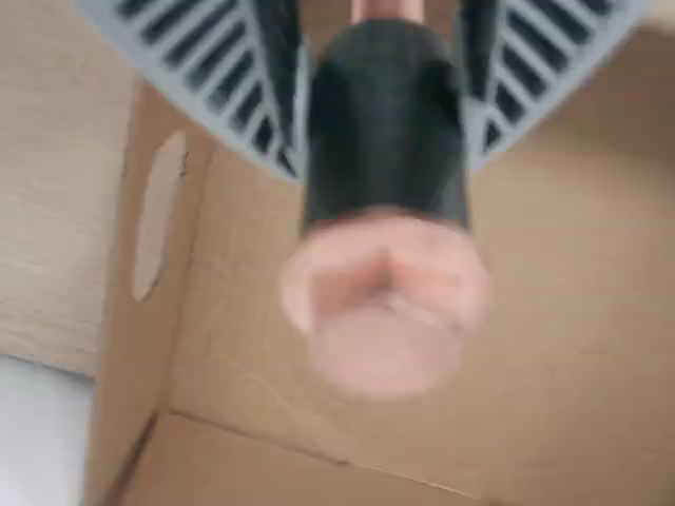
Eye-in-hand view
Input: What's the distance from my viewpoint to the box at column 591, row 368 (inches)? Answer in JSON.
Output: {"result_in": 10.3}
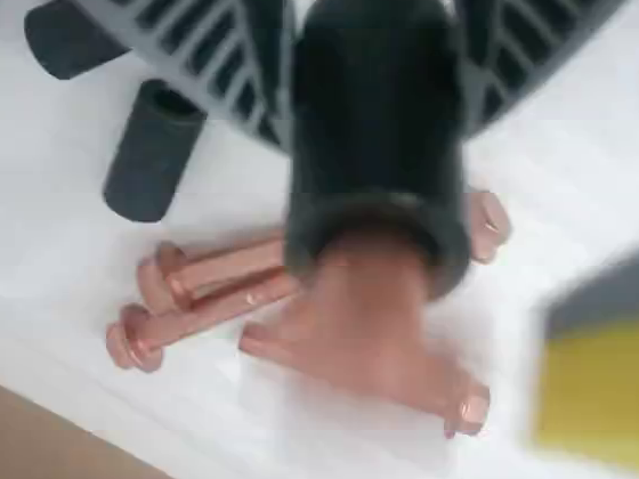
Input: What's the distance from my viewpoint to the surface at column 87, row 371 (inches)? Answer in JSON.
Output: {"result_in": 10.7}
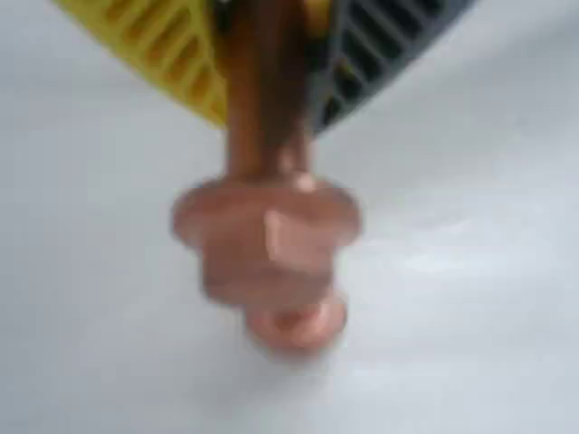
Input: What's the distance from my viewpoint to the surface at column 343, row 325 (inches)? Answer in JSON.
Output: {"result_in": 7.6}
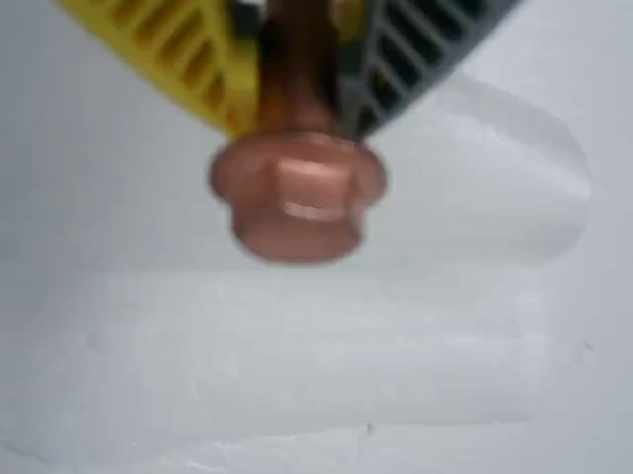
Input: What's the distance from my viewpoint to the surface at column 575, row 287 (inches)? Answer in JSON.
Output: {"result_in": 9.6}
